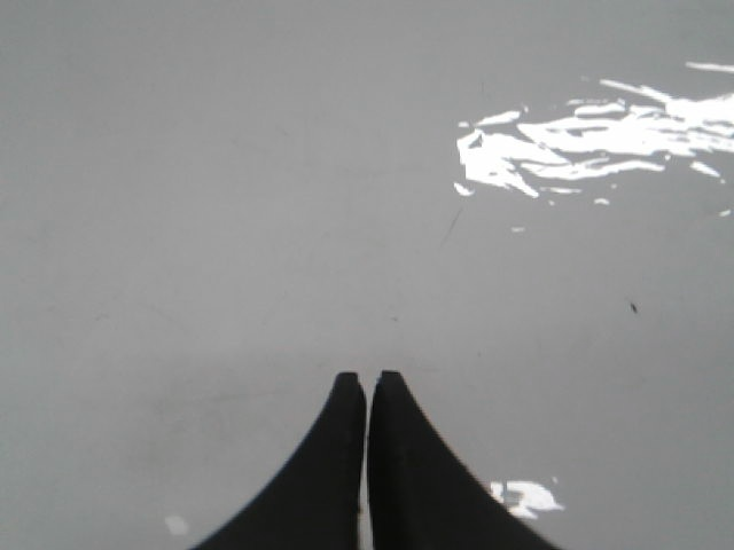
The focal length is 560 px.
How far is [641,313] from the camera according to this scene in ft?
0.575

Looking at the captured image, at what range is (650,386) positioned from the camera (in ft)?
0.553

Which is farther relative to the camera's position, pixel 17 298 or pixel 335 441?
pixel 17 298

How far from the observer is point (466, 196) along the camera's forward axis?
197 mm

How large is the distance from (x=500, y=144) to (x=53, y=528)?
0.195m

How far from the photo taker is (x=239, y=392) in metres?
0.186

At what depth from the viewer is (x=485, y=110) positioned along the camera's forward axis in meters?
0.211

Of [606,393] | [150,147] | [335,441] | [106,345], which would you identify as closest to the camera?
[335,441]

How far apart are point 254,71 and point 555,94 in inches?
4.71

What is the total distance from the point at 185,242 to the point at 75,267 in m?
0.042

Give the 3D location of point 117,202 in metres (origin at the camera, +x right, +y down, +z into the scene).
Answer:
(-0.098, -0.019, 0.222)

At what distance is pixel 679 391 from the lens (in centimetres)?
16.7

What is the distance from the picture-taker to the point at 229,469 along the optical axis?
0.179m

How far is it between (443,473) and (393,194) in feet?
0.442

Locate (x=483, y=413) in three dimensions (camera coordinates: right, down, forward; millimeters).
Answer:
(35, 49, 173)

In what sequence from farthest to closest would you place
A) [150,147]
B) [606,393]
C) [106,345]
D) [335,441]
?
[150,147], [106,345], [606,393], [335,441]

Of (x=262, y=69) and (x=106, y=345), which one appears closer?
(x=106, y=345)

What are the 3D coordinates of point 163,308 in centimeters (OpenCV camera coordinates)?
(-7.2, 2.0, 20.1)

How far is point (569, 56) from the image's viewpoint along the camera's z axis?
0.213 meters

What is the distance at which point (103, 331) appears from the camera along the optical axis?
0.200 meters

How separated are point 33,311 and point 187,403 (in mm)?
69

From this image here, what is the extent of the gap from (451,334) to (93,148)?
0.164 metres

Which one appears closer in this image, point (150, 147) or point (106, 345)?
point (106, 345)
